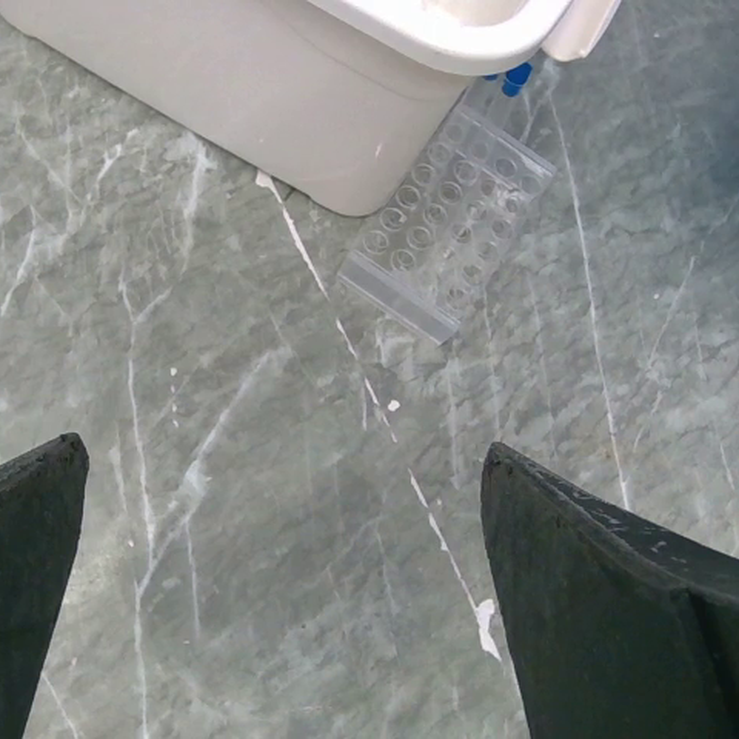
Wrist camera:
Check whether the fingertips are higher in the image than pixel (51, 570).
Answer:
yes
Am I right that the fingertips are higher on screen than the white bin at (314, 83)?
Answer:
no
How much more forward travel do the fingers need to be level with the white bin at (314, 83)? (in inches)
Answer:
8.7
